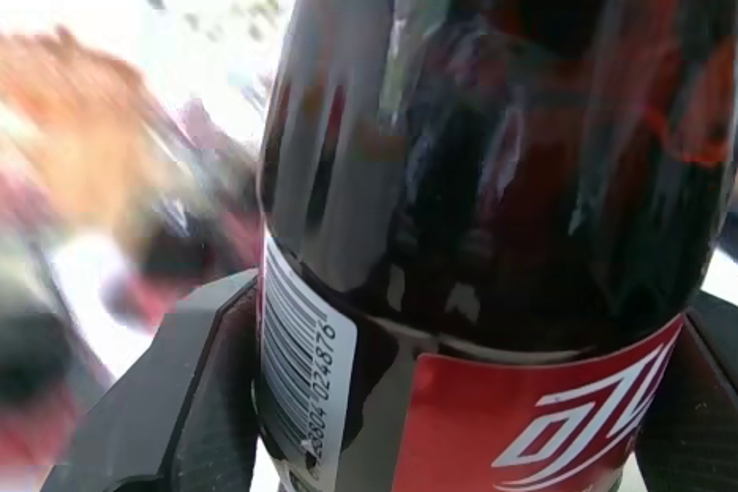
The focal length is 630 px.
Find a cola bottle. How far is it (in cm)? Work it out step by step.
Location: (413, 423)
Opposite edges: (259, 183), (704, 268)
Apparent span = √((704 - 259)² + (268 - 183)²) = 453 px
Actual span ≈ 4.6 cm
Depth = focal length · actual span / apparent span = 630 · 4.6 / 453 = 6.4 cm
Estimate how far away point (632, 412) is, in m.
0.067
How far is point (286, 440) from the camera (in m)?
0.073
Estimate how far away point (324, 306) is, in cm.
6.1
